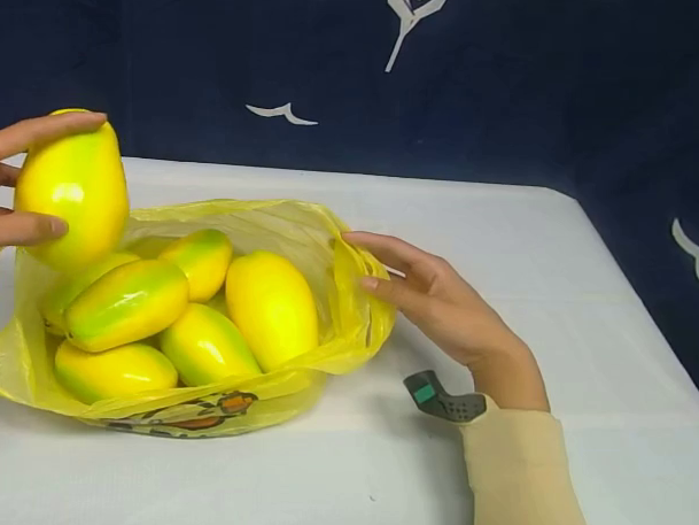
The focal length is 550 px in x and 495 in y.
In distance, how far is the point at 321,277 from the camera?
0.561 m

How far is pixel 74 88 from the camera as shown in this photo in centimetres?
53.3

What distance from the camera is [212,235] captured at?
21.67 inches

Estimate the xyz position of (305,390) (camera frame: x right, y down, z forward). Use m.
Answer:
(-0.038, 0.118, 0.477)

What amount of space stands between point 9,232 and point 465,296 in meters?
0.362

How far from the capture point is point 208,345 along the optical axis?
0.460m

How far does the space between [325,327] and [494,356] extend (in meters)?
0.142

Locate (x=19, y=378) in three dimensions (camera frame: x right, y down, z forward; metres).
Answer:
(-0.228, 0.094, 0.352)

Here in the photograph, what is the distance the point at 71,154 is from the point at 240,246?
30.1 centimetres

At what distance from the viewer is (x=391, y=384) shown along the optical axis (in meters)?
0.564

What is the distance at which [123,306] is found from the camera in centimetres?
40.6

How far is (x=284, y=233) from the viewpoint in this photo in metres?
0.538

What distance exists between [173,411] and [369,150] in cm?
43.5

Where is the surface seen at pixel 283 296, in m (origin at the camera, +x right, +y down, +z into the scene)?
(-0.058, 0.035, 0.500)

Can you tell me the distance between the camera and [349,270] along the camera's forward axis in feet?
1.655

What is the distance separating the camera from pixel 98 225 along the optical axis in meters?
0.291

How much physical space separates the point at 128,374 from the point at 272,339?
127 mm
